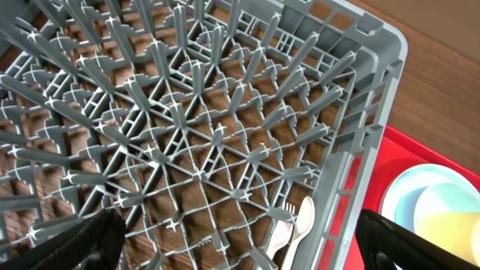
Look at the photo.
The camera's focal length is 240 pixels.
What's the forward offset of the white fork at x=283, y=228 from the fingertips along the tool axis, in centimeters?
~15.4cm

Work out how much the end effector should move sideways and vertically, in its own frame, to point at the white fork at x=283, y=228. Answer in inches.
Right by 2.2in / down by 6.6in

